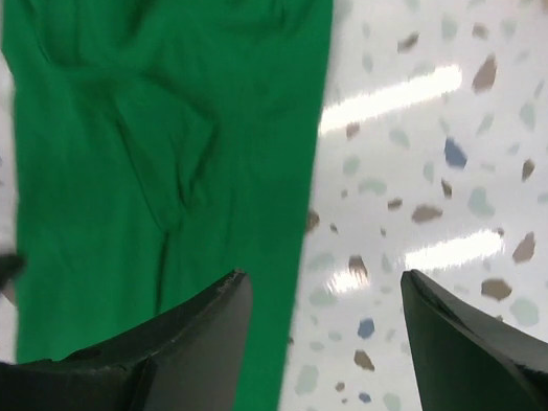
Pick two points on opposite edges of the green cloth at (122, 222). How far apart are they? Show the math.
Physical size ≈ 21.7 cm
Endpoints: (18, 222), (304, 222)
Size in the image = 304 - 18 = 286 px
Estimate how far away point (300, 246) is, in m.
0.29
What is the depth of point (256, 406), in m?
0.32
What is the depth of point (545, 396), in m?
0.05
